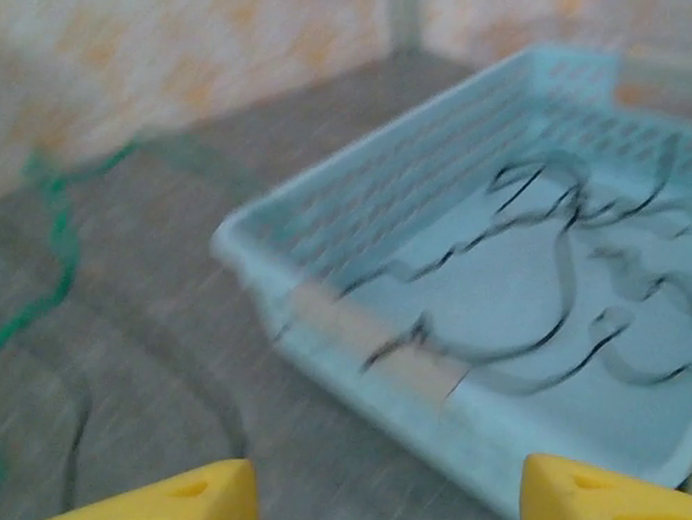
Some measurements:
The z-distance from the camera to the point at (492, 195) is thirty-nine centimetres.
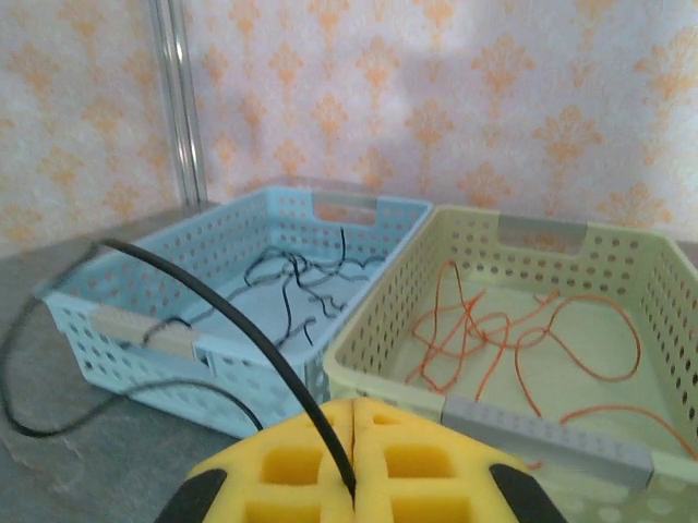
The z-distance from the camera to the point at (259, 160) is sixty-five centimetres.
